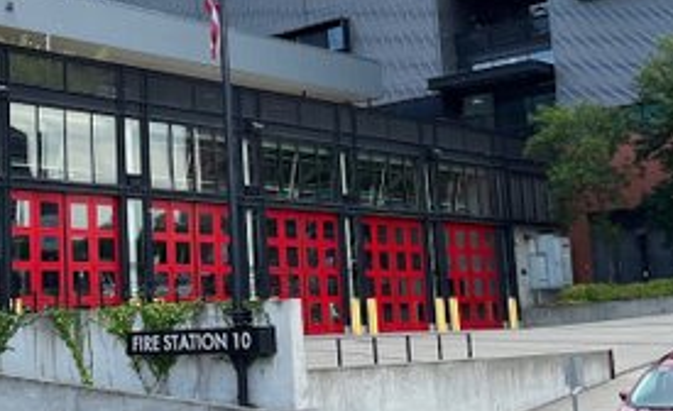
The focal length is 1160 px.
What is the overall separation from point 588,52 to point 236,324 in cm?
3876

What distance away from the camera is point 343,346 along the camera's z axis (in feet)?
94.1

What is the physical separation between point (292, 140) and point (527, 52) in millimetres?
20514

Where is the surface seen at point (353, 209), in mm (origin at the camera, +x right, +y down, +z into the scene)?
(568, 121, 41736)

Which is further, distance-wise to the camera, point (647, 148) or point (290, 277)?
point (647, 148)

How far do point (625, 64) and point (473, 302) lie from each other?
13.0 metres

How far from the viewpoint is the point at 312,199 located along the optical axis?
40.2 metres

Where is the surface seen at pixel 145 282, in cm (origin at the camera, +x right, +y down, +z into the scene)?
(-558, 228, 3375)

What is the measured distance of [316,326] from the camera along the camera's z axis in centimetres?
3993

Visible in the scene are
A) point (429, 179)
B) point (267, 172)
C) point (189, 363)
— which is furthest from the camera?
point (429, 179)

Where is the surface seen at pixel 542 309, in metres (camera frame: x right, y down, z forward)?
(8.06, 4.10, 48.16)

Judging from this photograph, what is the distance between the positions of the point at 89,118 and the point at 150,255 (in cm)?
446

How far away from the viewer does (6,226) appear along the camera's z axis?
1172 inches

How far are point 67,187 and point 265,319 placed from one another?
15.6m

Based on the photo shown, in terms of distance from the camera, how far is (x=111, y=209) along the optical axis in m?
33.1

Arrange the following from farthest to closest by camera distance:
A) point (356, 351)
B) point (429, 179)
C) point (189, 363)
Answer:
point (429, 179) > point (356, 351) > point (189, 363)

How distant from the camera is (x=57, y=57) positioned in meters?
32.0

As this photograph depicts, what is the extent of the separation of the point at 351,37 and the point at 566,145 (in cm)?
1525

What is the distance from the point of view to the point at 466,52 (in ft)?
190

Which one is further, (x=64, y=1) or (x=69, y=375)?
(x=64, y=1)

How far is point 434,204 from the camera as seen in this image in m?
45.9

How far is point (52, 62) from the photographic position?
31.8 m

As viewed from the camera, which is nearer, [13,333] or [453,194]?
[13,333]
